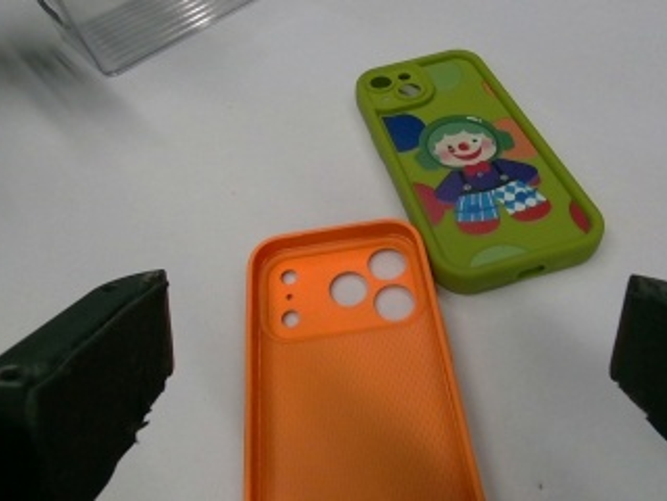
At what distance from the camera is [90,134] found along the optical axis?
0.29 metres

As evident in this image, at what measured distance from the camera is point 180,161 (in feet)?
0.85

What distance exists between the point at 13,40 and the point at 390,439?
431 mm

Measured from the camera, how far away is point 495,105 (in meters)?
0.23

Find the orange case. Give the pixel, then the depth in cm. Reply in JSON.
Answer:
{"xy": [353, 376], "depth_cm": 17.0}

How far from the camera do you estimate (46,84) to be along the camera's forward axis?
331 millimetres

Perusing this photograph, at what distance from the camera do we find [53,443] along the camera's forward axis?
5.7cm

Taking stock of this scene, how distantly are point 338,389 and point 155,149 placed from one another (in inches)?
7.28

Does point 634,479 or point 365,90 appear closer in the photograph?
point 634,479

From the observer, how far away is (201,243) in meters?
0.22

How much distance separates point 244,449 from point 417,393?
6.4 centimetres

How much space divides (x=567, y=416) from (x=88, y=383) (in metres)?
0.15

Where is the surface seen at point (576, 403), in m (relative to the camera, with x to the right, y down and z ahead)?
(0.085, 0.054, 0.156)

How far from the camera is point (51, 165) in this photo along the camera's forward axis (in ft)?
0.91

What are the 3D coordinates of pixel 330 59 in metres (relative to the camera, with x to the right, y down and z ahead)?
(-0.002, -0.125, 0.297)

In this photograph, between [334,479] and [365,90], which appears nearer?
[334,479]

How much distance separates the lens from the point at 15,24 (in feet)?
1.30

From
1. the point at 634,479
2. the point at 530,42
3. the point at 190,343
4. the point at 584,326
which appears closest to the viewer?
the point at 634,479
